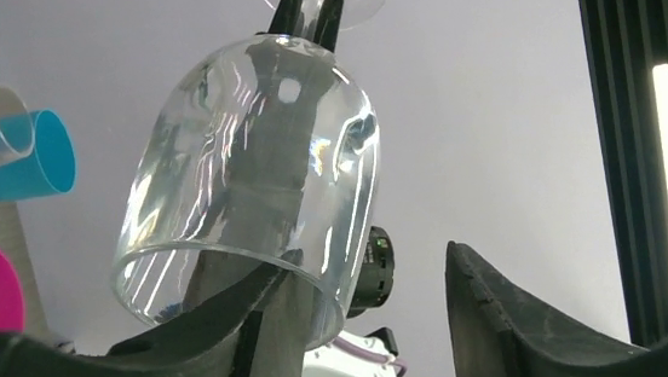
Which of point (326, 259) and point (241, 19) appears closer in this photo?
point (326, 259)

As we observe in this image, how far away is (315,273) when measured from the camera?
0.423 ft

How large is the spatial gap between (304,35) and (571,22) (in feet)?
2.678

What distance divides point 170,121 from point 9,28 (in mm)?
780

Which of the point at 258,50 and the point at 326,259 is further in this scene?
the point at 258,50

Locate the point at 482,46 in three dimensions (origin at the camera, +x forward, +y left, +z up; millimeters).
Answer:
(849, -248, 237)

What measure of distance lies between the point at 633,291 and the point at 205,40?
258.6cm

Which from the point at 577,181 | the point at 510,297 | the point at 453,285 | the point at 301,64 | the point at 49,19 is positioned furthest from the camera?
the point at 577,181

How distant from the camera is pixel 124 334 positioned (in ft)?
2.704

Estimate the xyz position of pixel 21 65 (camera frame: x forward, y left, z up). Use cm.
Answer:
(78.3, 44.1, 17.5)

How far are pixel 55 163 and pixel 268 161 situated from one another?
0.476m

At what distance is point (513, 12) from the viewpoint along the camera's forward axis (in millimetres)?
851

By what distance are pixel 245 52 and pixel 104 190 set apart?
2.372 feet

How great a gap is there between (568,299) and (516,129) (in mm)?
319

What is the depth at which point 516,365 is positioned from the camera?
0.230ft

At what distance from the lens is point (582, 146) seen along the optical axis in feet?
2.882

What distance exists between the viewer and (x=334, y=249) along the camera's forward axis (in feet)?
0.444

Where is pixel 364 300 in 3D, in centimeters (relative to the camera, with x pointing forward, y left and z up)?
(34.0, -2.1, -7.3)

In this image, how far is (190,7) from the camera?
31.59 inches

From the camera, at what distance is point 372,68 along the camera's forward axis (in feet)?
2.739

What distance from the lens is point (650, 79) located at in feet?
7.350

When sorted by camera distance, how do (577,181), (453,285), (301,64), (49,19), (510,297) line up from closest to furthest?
1. (510,297)
2. (453,285)
3. (301,64)
4. (49,19)
5. (577,181)

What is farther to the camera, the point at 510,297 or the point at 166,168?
the point at 166,168
